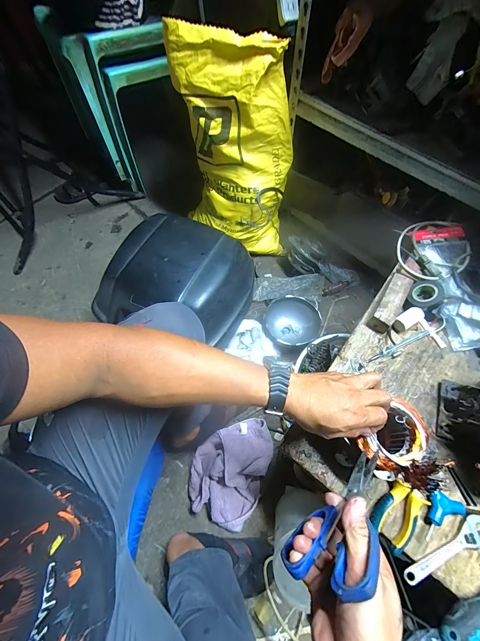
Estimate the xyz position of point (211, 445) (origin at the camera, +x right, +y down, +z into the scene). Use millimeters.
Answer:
(-79, 342, 723)

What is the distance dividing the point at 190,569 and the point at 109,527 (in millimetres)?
282

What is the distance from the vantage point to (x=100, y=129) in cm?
113.5

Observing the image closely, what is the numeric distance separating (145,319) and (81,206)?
111.8 cm

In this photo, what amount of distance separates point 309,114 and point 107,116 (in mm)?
942

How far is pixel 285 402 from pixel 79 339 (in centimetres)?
24.3

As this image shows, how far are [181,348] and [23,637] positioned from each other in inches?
9.81

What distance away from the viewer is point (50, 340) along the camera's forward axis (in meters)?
0.253

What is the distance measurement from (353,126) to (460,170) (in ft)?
0.889

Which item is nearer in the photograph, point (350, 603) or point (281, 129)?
point (350, 603)

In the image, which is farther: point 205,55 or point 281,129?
point 281,129

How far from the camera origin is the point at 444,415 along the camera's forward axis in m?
0.457

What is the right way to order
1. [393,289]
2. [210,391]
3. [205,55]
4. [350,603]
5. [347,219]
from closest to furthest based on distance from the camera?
1. [350,603]
2. [210,391]
3. [393,289]
4. [205,55]
5. [347,219]

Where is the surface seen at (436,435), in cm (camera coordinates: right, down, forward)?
(33.8, 19.8, 45.4)

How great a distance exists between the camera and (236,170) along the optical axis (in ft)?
2.526

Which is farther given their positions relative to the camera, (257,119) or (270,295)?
(270,295)

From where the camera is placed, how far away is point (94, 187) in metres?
1.125

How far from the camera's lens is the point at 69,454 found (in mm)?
390

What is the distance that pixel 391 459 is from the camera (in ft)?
1.180

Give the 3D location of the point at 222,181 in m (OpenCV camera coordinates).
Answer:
(-0.055, -0.428, 0.811)

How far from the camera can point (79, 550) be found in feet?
0.929

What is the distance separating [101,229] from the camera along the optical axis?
43.33 inches

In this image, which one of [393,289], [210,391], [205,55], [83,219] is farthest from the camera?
[83,219]
